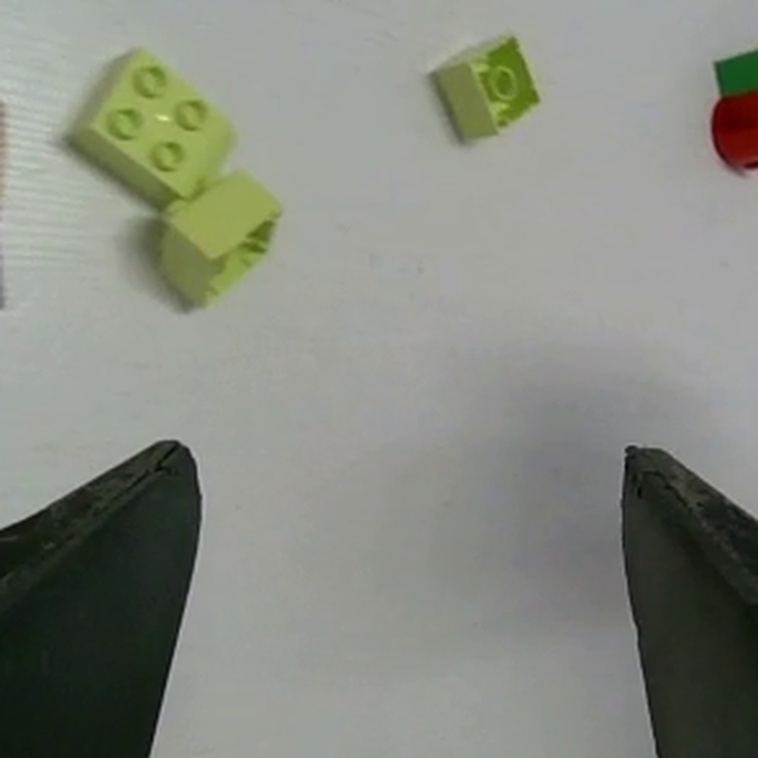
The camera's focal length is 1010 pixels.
**Question:** Determine whether the lime brick near x=218, y=231 is down or up from the small green lego near x=487, y=88 in the image.
**Answer:** down

**Question:** Using the small green lego near x=487, y=88 as the anchor, say whether the lime brick near x=218, y=231 is right or left of it in the image.
**Answer:** left

**Question:** Check this for me: is the small green lego near x=487, y=88 wider than 1.9 cm?
**Answer:** yes

